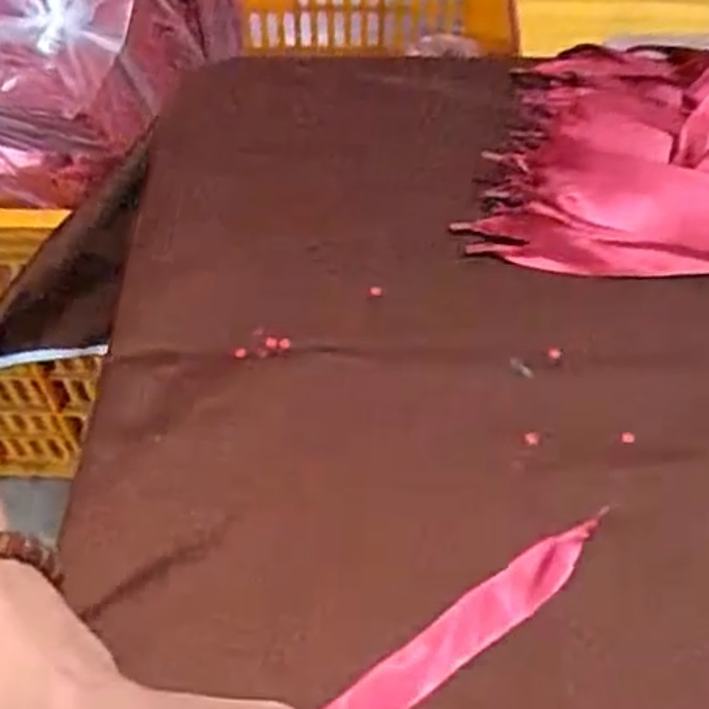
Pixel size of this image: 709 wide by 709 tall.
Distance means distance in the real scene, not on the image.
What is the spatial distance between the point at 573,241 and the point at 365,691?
0.239 metres

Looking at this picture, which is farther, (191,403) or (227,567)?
(191,403)

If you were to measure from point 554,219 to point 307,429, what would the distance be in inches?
6.57

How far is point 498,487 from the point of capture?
0.382 m

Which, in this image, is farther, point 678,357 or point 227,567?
point 678,357

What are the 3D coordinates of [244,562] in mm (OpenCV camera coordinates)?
(-45, 84, 362)

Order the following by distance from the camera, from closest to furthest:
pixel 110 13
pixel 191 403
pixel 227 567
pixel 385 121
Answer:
pixel 227 567, pixel 191 403, pixel 385 121, pixel 110 13

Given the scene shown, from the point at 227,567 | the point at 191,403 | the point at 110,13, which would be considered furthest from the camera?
the point at 110,13

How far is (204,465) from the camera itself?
0.382 meters

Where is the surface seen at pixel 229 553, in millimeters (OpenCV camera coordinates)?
(-51, 81, 363)

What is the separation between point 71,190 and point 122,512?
34.6cm

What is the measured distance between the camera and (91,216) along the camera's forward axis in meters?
0.624

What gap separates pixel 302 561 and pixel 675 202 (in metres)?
0.253

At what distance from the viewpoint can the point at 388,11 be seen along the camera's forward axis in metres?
1.001

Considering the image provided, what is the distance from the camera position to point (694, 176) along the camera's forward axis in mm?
440

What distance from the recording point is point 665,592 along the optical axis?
0.356 m

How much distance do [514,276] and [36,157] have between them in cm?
37.0

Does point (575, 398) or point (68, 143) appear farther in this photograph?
point (68, 143)

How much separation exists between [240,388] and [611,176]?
21.3 centimetres

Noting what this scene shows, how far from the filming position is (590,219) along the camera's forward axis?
443 millimetres

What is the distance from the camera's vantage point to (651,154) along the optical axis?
0.441 metres

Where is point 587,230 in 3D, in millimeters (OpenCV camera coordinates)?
(117, -62, 444)

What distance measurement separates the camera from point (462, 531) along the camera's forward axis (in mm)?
370
